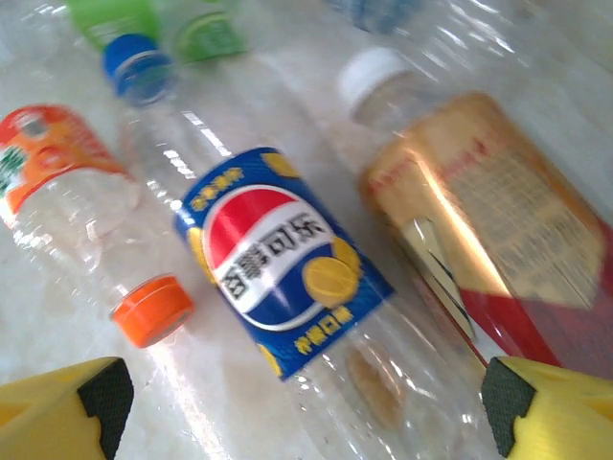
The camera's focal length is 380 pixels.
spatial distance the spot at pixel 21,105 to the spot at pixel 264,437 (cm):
24.0
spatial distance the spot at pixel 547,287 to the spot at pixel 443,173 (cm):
4.6
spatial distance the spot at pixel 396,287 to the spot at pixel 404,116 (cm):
8.2
